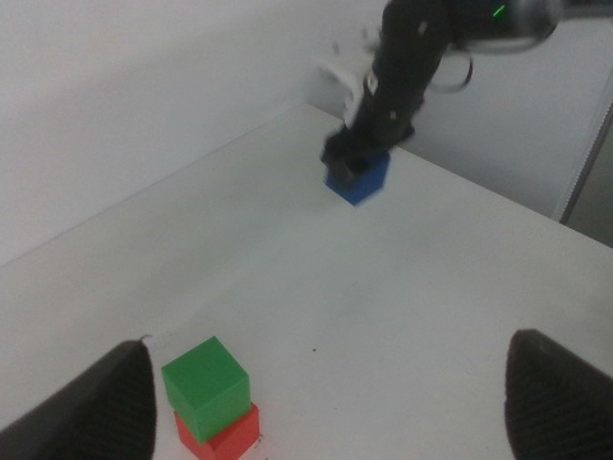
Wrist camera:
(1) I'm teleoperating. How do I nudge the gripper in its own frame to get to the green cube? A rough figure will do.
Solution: 9 centimeters left; 20 centimeters down; 28 centimeters forward.
